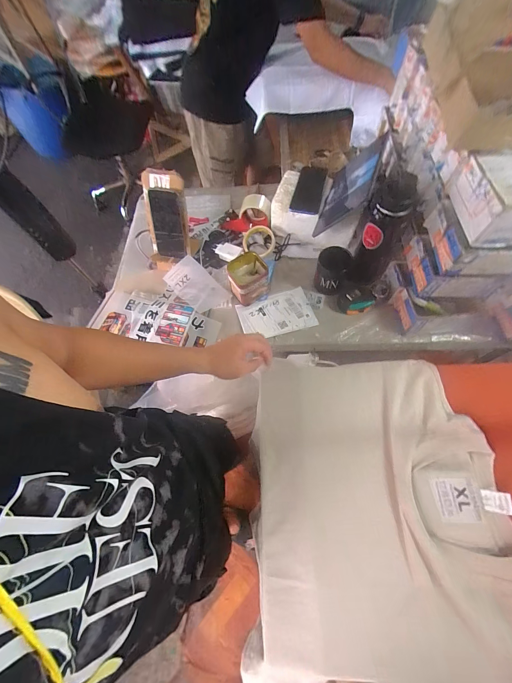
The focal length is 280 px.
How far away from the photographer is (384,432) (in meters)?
0.439

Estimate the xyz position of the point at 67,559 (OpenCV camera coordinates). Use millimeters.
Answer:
(-134, 156, 197)

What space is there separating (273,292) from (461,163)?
45.1cm

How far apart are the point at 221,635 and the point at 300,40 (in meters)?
2.306

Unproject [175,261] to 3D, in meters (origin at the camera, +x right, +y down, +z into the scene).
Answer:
(-0.223, -0.219, 0.759)

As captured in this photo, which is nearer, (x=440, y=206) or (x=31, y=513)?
(x=31, y=513)

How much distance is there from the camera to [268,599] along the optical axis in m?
0.380

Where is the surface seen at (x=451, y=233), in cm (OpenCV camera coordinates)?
(36.4, -20.0, 51.3)

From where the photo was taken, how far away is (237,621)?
1049mm

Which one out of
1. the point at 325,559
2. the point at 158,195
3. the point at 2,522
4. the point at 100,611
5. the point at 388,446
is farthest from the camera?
the point at 158,195

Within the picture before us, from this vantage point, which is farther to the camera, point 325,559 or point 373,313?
point 373,313

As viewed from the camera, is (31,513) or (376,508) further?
(376,508)

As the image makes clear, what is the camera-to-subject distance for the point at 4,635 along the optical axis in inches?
5.88

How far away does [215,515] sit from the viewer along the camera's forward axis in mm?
487

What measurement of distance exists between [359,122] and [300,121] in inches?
9.73

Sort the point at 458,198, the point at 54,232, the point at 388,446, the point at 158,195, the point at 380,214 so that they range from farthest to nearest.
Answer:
the point at 54,232, the point at 158,195, the point at 380,214, the point at 458,198, the point at 388,446

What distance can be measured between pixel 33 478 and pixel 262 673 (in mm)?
420

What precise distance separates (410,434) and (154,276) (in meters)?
0.745

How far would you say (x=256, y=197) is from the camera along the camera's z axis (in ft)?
2.646

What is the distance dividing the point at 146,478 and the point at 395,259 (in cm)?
69.1

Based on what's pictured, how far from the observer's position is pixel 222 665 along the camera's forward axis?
1.008m

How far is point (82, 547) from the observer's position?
0.211 meters

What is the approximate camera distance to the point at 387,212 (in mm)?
543
